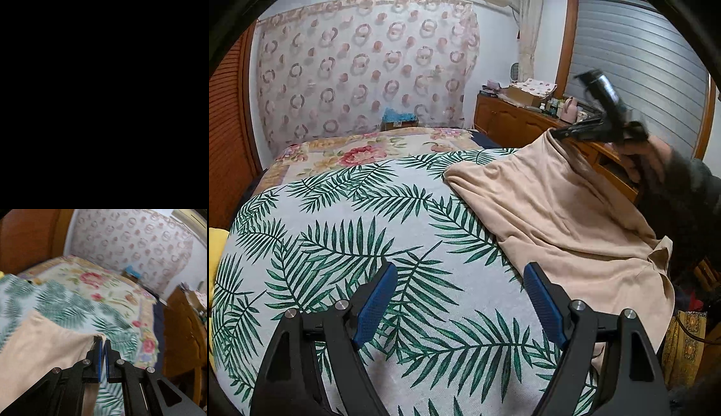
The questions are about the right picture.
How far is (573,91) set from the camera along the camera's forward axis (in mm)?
1348

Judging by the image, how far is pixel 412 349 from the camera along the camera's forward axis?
0.394 ft

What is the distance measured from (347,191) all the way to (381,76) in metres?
1.820

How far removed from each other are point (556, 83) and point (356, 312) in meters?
2.129

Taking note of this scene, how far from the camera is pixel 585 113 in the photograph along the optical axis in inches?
47.73

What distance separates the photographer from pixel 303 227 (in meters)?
0.184

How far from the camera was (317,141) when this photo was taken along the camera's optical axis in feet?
3.138

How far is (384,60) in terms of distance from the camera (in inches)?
51.78

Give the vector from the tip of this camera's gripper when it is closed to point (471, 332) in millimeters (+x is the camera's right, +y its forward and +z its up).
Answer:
(9, 8, -59)

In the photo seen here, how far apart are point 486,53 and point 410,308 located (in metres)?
2.392

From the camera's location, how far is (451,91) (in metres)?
1.781

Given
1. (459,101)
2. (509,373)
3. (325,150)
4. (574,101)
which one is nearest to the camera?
(509,373)

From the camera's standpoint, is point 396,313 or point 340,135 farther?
point 340,135

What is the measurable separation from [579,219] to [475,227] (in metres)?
0.149

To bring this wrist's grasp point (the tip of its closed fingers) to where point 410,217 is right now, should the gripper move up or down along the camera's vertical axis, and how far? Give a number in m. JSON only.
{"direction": "up", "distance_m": 0.033}

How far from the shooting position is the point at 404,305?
0.148 metres

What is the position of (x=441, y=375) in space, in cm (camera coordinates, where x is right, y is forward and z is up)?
(-1.3, 10.8, -11.6)

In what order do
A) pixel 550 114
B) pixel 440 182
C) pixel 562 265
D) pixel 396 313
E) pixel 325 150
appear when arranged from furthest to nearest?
pixel 550 114
pixel 325 150
pixel 440 182
pixel 562 265
pixel 396 313

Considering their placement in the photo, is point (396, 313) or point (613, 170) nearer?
point (396, 313)

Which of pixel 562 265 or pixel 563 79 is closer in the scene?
pixel 562 265

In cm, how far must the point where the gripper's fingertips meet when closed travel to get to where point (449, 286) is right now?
4.9

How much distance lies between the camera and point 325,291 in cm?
13.8

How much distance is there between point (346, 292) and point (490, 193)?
21.0cm

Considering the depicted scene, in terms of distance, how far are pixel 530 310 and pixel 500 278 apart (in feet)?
0.143

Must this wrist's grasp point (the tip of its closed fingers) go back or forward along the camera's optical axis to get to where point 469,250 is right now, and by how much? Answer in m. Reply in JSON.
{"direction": "forward", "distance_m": 0.073}

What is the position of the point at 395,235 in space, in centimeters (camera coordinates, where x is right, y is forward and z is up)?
(-6.9, 20.4, -2.1)

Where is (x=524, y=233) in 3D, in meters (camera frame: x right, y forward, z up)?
(0.073, 0.218, -0.021)
